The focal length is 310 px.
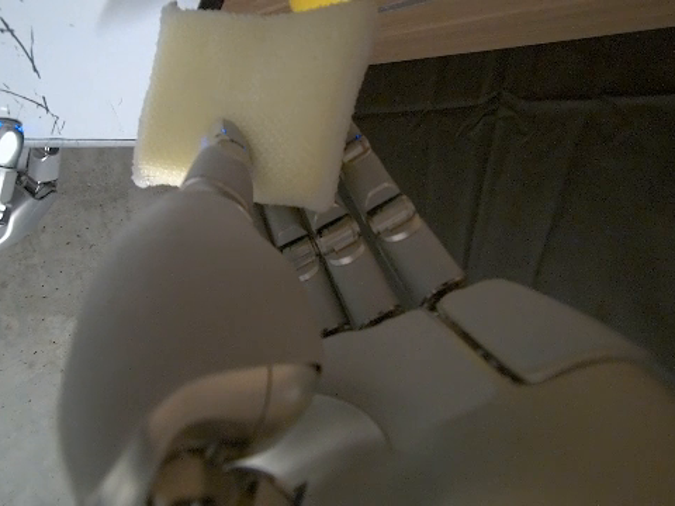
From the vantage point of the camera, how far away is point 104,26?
180mm

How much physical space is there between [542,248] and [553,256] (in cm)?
1.9

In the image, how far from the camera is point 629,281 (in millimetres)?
511

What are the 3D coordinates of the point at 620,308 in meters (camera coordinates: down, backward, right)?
(0.075, -0.523, 0.403)

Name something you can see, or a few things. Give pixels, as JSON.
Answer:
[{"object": "sponge", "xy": [255, 99]}]

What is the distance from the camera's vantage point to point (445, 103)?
584 millimetres

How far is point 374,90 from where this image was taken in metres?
0.65

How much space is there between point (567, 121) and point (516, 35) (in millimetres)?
137

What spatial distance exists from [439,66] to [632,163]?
0.974 ft

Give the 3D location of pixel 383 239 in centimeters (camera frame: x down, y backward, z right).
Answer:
(-0.4, -11.4, 1.5)

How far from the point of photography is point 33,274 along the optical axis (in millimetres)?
680

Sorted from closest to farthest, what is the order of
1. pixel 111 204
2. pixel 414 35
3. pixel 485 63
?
pixel 414 35, pixel 485 63, pixel 111 204

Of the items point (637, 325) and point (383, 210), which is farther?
point (637, 325)

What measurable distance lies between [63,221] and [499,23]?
94.2 cm

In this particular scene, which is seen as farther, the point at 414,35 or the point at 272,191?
the point at 414,35

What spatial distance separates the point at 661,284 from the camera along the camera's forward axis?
49.6cm

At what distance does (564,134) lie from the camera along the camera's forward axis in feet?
1.67

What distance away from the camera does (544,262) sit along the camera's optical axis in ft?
1.83
